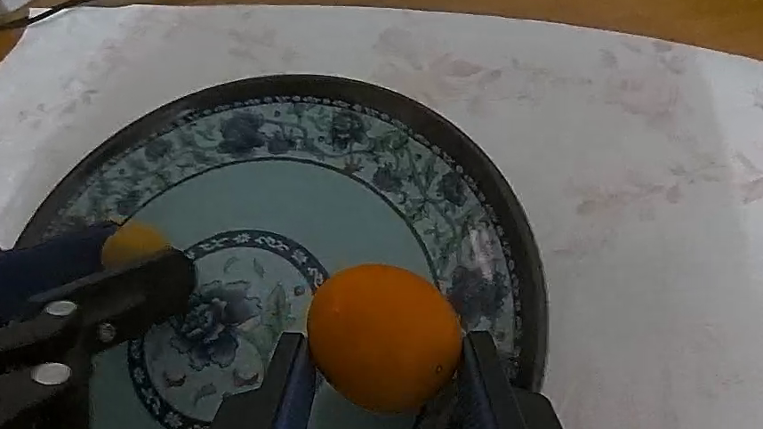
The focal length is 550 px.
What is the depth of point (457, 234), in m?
0.152
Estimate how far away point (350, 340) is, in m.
0.108
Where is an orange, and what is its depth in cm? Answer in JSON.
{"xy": [385, 338], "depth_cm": 10.6}
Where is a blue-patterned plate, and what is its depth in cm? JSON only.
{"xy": [281, 182], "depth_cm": 17.9}
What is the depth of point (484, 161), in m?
0.153
